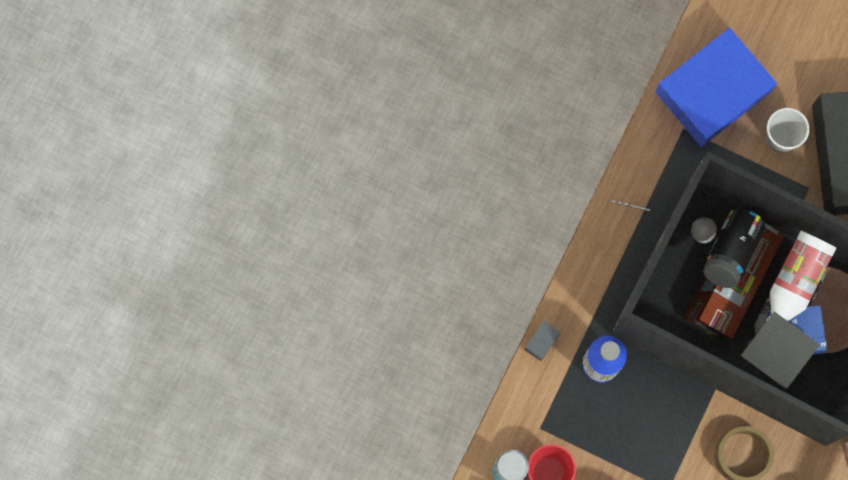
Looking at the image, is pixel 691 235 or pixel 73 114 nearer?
pixel 691 235

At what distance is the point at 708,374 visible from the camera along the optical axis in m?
3.52

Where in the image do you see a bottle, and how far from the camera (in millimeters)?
(800, 275), 3452 millimeters

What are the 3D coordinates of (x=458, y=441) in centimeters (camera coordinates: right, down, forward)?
(7.0, 41.1, 441.7)

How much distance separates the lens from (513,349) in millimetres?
4451

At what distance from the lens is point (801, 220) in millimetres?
3526

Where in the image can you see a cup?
(786, 130)

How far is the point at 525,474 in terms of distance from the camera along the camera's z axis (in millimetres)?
3456

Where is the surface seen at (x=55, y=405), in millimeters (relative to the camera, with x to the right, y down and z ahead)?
(-753, 338, 4426)

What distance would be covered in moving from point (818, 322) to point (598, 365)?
1.197 feet

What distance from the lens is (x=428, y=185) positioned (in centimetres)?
451.1

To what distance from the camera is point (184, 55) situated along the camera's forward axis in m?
4.56

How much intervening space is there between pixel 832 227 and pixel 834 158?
0.17 metres

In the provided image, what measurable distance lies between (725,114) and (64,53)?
157.5cm

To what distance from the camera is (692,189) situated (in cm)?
344.9

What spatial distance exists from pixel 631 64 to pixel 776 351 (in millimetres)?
1233

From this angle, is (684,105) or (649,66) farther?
(649,66)

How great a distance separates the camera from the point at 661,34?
15.000 ft
